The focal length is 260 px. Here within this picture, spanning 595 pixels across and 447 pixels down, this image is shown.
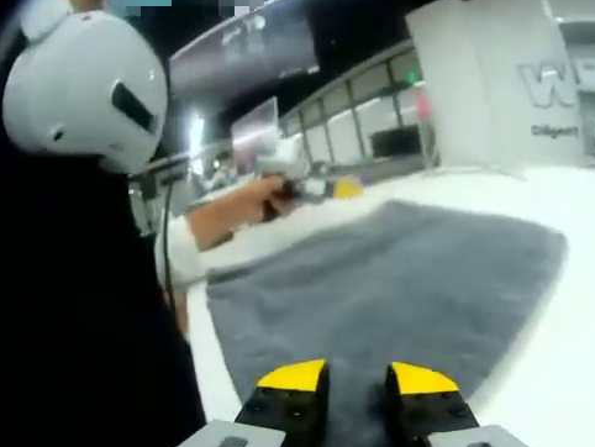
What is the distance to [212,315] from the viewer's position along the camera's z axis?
0.276m

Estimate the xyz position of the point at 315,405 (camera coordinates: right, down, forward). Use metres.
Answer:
(0.003, 0.058, 0.069)

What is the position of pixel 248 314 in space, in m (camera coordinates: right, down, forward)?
(-0.052, 0.089, 0.250)

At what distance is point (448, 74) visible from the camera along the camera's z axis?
2.327 metres

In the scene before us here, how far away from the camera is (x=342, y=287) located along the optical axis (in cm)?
24.7

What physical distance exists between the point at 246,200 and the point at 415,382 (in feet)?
1.287

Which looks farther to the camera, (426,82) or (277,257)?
(426,82)

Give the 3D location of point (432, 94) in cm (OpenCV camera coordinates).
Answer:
(155.7, -163.6, 261.6)

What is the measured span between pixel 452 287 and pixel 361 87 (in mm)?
4976

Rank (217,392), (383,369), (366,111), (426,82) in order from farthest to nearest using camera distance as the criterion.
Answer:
(366,111) > (426,82) > (217,392) > (383,369)

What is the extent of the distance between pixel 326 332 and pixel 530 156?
3.129 meters

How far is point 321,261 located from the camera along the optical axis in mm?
306

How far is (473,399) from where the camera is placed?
9.4 centimetres

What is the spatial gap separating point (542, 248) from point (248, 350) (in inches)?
12.29

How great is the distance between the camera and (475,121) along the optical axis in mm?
2276

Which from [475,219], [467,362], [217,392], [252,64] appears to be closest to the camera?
[467,362]

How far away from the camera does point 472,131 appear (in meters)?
2.353

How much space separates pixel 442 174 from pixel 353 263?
85.4 centimetres

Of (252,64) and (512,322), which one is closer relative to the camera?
(512,322)

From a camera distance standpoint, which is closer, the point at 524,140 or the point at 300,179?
the point at 300,179

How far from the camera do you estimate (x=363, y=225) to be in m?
0.410

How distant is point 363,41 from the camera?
339.1 cm

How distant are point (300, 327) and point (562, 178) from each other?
843 mm
